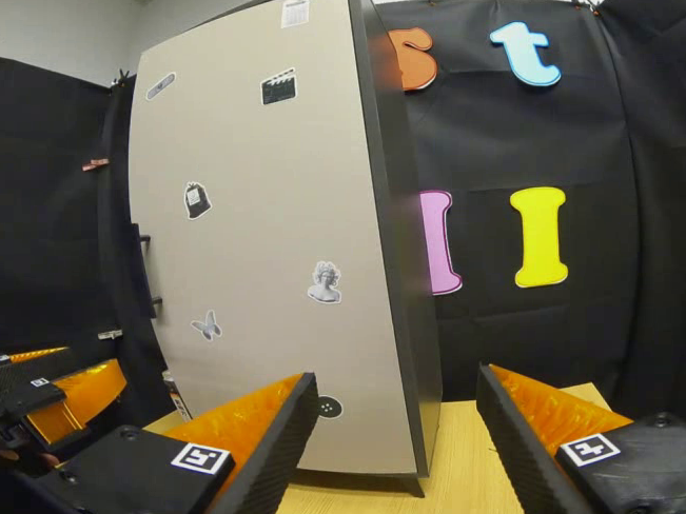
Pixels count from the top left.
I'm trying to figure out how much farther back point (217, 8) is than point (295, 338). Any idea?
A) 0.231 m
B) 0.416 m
B) 0.416 m
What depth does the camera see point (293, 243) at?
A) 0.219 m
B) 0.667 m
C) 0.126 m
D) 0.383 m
D) 0.383 m
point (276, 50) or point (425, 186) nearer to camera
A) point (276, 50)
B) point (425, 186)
A) point (276, 50)
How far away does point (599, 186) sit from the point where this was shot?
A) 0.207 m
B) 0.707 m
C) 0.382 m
B) 0.707 m
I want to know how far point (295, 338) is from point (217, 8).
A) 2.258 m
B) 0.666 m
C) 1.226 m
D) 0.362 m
C) 1.226 m
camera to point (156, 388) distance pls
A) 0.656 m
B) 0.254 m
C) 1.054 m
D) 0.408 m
C) 1.054 m
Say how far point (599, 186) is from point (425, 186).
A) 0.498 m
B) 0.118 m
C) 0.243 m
A) 0.498 m
